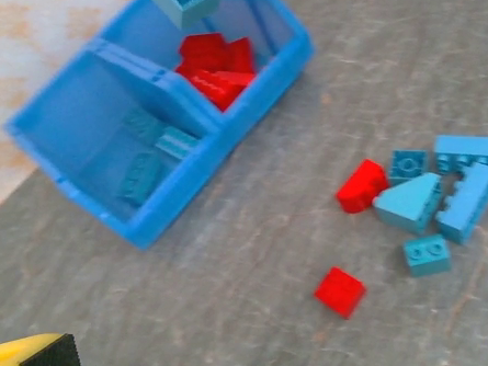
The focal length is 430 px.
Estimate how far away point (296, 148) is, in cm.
48.4
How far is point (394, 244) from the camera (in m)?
0.387
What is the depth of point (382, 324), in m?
0.356
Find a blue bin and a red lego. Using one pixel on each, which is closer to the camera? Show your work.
Blue bin: at (69, 127), depth ≈ 57.1 cm
Red lego: at (339, 292), depth ≈ 36.4 cm
Depths: 36.4 < 57.1
Closer: red lego
